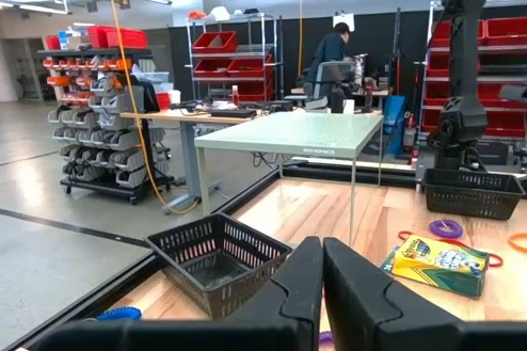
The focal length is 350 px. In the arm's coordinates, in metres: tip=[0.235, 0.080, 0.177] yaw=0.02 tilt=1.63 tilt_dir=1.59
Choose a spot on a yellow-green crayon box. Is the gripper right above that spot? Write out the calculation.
Yellow-green crayon box: pixel (449, 266)
Going straight down, the gripper lands: below the image
Offset right in the image ≈ 0.167 m
Offset up in the image ≈ 0.264 m
Image right, in the arm's axes = (cos(yaw), sin(yaw)) = (cos(0.02), sin(0.02)) = (1.000, 0.020)
Image up, in the arm's axes = (-sin(yaw), cos(yaw)) = (-0.020, 1.000)
Move = offset right · image right + offset up · image up = 0.167 · (1.000, 0.020) + 0.264 · (-0.020, 1.000) = (0.162, 0.267) m
Goal = tip + move = (0.235, 0.080) + (0.162, 0.267) = (0.397, 0.347) m
Distance to move = √(0.162² + 0.267²) = 0.312 m
Lined up (within 0.02 m)? 0.312 ≥ 0.02, so no
